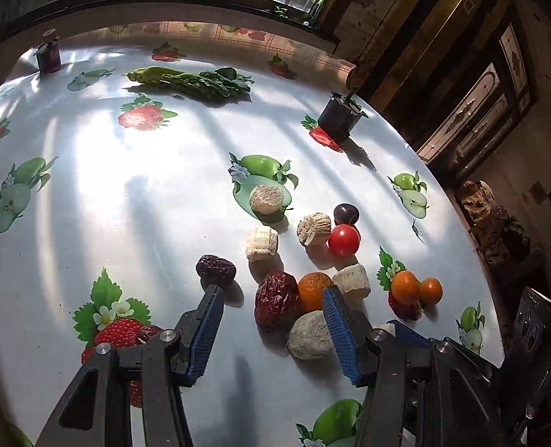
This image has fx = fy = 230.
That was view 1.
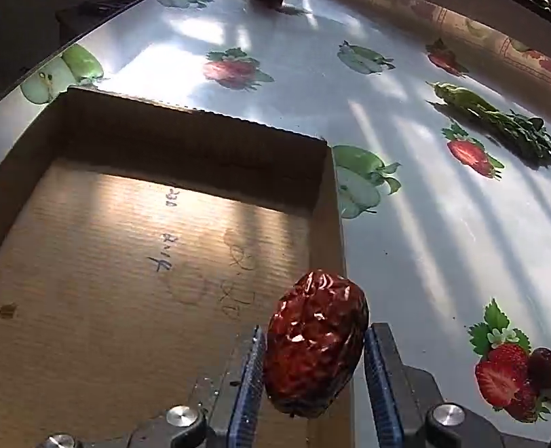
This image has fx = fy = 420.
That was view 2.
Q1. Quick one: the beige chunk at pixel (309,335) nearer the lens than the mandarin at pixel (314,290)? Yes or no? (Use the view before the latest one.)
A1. Yes

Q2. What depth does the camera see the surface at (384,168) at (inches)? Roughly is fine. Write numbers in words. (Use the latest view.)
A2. Fourteen inches

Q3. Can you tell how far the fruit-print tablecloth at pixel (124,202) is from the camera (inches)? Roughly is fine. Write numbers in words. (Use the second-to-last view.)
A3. Six inches

